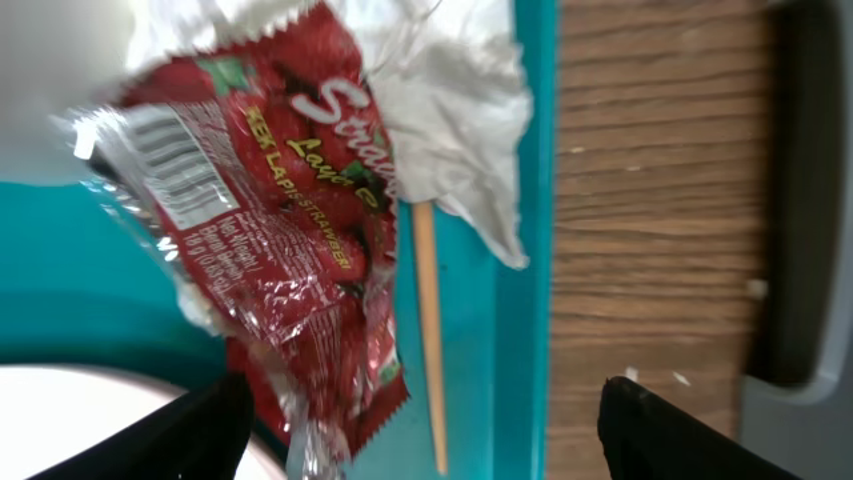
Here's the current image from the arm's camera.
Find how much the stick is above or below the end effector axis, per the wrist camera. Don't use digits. One centimetre up.
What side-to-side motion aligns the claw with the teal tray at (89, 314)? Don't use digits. Eleven centimetres left.
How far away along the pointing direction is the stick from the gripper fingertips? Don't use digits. Seven centimetres.
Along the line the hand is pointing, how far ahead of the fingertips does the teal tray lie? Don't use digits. Five centimetres.
